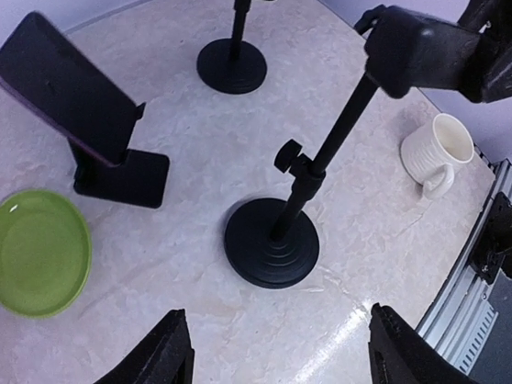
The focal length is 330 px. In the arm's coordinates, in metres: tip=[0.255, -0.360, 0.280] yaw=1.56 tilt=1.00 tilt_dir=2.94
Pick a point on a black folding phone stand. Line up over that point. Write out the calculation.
Black folding phone stand: pixel (38, 66)
Going straight down, the gripper lands at: (209, 329)
Offset right in the image ≈ -0.165 m
Offset up in the image ≈ 0.159 m
Image right, in the arm's axes = (cos(yaw), sin(yaw)) = (cos(1.56), sin(1.56)) = (0.011, 1.000)
Image up, in the arm's axes = (-sin(yaw), cos(yaw)) = (-1.000, 0.011)
Move = offset right · image right + offset up · image up = -0.165 · (0.011, 1.000) + 0.159 · (-1.000, 0.011) = (-0.161, -0.163) m
Target = tip + move = (0.255, -0.360) + (-0.161, -0.163) = (0.094, -0.523) m
Length of the move = √((-0.161)² + (-0.163)²) = 0.229 m
Already lined up (within 0.02 m)? 0.229 ≥ 0.02, so no
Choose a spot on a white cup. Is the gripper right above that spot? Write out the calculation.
White cup: pixel (437, 150)
Going straight down, the gripper lands at: (209, 329)
Offset right in the image ≈ 0.302 m
Offset up in the image ≈ 0.228 m
Image right, in the arm's axes = (cos(yaw), sin(yaw)) = (cos(1.56), sin(1.56)) = (0.011, 1.000)
Image up, in the arm's axes = (-sin(yaw), cos(yaw)) = (-1.000, 0.011)
Move = offset right · image right + offset up · image up = 0.302 · (0.011, 1.000) + 0.228 · (-1.000, 0.011) = (-0.225, 0.305) m
Target = tip + move = (0.255, -0.360) + (-0.225, 0.305) = (0.030, -0.055) m
Length of the move = √((-0.225)² + 0.305²) = 0.379 m
Lined up (within 0.02 m)? 0.379 ≥ 0.02, so no
